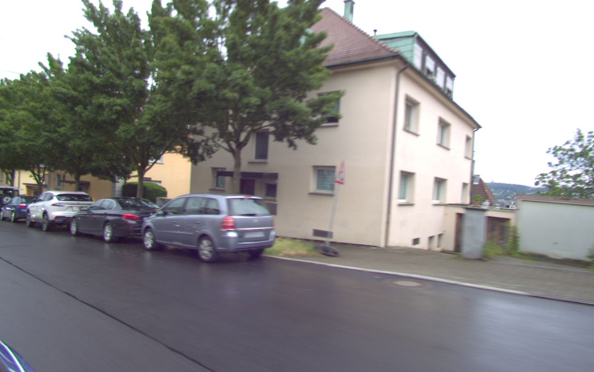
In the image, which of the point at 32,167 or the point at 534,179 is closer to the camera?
the point at 32,167

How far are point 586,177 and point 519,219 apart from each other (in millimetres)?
24128

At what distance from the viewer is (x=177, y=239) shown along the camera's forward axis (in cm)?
914

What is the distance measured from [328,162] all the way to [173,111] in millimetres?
6042

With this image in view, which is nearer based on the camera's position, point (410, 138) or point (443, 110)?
point (410, 138)

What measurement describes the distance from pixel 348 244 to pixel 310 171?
3.28 metres

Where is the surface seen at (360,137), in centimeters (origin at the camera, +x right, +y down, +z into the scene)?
(238, -177, 1337)

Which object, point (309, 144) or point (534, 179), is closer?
point (309, 144)

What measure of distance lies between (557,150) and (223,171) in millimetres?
31647

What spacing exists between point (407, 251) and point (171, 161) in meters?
22.8

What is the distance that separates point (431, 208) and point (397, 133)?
551 centimetres

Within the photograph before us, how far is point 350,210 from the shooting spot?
532 inches

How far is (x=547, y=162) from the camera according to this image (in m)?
32.3

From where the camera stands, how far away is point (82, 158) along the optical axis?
21.5 metres

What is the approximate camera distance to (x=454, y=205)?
1953 centimetres

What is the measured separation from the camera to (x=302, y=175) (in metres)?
14.9

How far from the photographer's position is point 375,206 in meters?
12.9

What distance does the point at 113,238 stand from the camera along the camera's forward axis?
1148cm

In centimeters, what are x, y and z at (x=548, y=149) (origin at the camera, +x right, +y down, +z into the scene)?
(2371, -334, 3343)

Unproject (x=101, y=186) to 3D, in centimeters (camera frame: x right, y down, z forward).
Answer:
(-1485, 0, 2746)

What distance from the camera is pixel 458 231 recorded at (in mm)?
18770

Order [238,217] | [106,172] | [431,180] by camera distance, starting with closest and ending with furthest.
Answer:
[238,217] < [431,180] < [106,172]

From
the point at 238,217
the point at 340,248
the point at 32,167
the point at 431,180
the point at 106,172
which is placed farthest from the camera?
the point at 32,167
